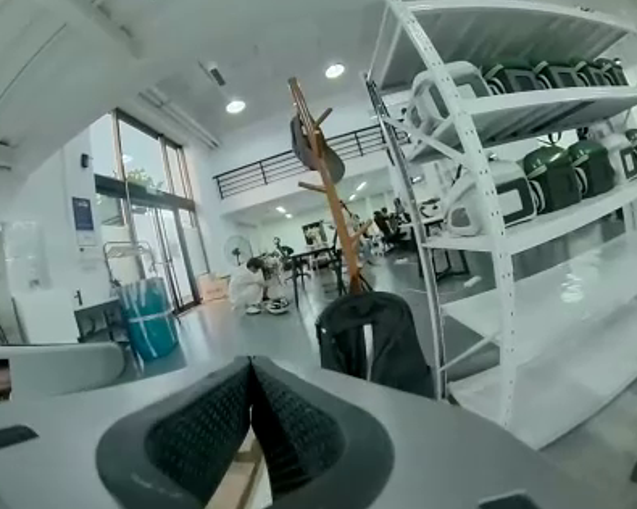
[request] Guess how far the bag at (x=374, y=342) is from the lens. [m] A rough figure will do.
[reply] Close to 0.68 metres.
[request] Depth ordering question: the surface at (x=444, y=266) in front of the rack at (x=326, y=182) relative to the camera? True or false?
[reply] false
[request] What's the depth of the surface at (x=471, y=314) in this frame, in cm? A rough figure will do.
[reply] It's 111 centimetres away.
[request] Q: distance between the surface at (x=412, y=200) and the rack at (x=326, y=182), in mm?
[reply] They're about 675 millimetres apart.
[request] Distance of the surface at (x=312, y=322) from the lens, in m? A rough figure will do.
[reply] 2.75 metres.
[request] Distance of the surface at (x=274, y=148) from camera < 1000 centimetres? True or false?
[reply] true
